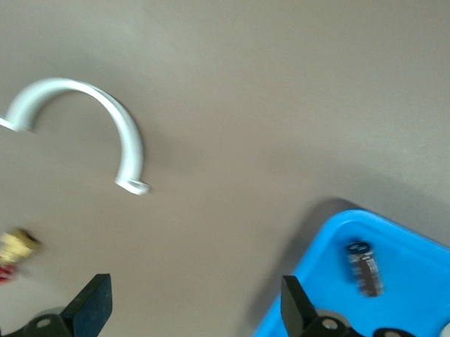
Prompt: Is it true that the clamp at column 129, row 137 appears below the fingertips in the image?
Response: No.

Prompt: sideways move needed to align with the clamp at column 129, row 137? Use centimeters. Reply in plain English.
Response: To line the gripper up with the clamp at column 129, row 137, it needs to move 8.8 cm left.

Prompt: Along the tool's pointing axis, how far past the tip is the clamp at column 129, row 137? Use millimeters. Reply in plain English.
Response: Projected onto the approach axis, the distance from the fingertips to the clamp at column 129, row 137 comes to 177 mm.

